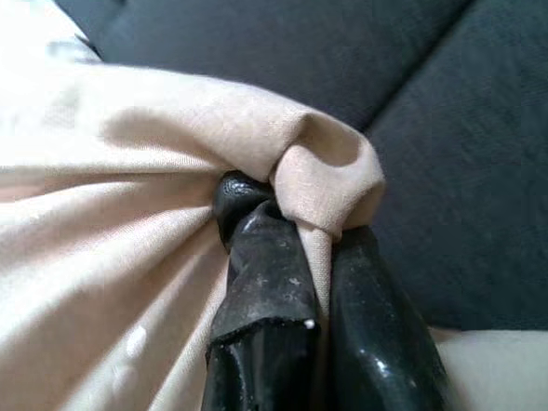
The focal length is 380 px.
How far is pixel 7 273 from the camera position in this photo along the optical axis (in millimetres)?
93

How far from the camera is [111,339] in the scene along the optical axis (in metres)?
0.09

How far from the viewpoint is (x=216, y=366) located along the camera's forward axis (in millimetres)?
56

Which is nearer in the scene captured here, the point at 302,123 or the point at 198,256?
the point at 302,123

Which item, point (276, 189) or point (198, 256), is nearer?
point (276, 189)

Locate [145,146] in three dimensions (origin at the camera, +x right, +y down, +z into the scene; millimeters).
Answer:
(-34, -15, 97)

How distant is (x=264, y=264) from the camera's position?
0.06 metres

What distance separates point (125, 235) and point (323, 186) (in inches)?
2.20

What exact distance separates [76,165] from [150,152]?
0.02 meters

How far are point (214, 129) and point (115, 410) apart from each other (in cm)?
6.4

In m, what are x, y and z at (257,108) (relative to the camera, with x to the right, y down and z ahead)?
(-0.004, -0.020, 0.077)

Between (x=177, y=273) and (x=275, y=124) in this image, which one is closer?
(x=275, y=124)

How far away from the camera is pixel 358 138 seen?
7.8 centimetres

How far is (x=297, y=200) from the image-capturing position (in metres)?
0.07

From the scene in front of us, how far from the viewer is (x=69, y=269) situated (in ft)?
0.30

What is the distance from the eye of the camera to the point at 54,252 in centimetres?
9.6

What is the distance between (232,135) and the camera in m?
0.08

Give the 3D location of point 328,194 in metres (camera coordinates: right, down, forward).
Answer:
(0.010, -0.002, 0.066)

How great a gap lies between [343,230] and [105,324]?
0.197 ft
